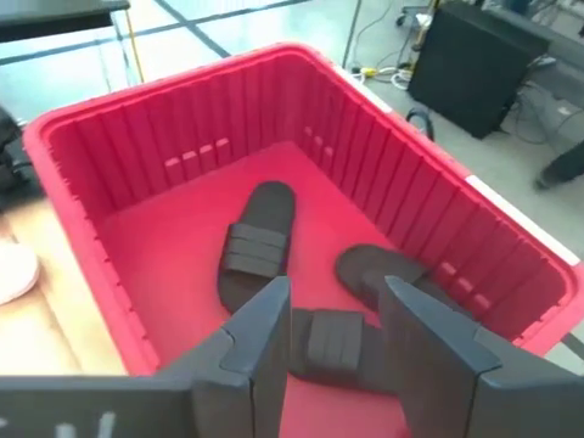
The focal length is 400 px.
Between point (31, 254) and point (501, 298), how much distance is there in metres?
0.659

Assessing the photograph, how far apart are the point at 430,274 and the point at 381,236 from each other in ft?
0.345

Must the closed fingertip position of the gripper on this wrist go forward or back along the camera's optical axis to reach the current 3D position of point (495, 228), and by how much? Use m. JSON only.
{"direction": "forward", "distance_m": 0.366}

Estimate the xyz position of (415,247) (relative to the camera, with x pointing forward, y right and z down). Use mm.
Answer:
(607, 192, 44)

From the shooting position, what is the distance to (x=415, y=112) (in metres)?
2.379

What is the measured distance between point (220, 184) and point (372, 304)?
0.348m

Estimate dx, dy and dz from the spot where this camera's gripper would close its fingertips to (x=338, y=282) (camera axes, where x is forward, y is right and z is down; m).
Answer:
(0.506, 0.060, 0.080)

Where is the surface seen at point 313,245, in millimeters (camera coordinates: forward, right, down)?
(657, 36, 43)

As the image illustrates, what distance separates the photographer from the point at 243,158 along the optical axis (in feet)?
2.520

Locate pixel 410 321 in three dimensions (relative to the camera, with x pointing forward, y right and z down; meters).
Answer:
(0.083, 0.025, 0.022)

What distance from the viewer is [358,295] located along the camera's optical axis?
23.12 inches

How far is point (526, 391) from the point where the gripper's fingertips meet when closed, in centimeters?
6.3

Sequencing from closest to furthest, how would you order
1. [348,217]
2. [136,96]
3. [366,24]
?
[136,96] < [348,217] < [366,24]

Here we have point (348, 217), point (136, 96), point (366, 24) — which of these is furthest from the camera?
point (366, 24)

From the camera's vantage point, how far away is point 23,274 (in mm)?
561

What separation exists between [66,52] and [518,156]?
2825 mm

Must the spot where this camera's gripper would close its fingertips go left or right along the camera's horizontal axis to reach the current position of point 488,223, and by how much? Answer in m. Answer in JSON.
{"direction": "right", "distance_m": 0.230}

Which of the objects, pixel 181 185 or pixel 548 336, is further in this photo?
pixel 181 185

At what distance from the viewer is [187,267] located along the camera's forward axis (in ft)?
2.021

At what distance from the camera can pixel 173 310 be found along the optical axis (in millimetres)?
570

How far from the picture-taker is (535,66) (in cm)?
213.7

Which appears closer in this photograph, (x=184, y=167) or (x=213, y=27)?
(x=184, y=167)

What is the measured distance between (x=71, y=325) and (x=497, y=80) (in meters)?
2.387

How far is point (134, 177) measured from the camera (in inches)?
25.30

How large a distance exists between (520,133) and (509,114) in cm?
18.5

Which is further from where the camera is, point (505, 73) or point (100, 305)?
point (505, 73)

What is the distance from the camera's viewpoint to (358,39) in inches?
122.93
